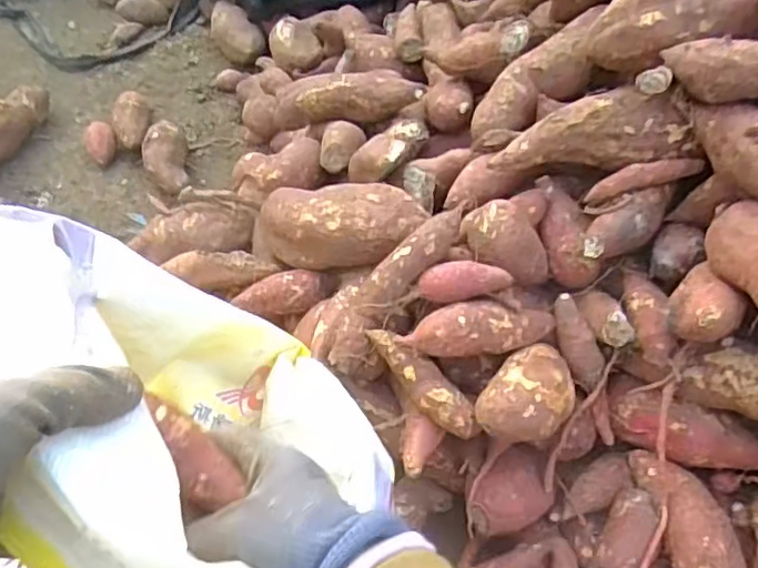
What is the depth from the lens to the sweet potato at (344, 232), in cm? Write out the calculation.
Edges: (260, 228), (429, 217)
True size across the view ~ 17.5 cm
Size in pixels = sqrt((429 - 260)**2 + (228 - 217)**2) = 169 px
Focal length ~ 660 px
Depth = focal length * true size / size in pixels = 660 * 17.5 / 169 = 68.3 cm
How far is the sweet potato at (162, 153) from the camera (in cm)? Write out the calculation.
Edges: (165, 119), (166, 194)
True size across the view ~ 10.9 cm
Size in pixels = sqrt((166 - 165)**2 + (194 - 119)**2) = 75 px
Depth = focal length * true size / size in pixels = 660 * 10.9 / 75 = 95.9 cm
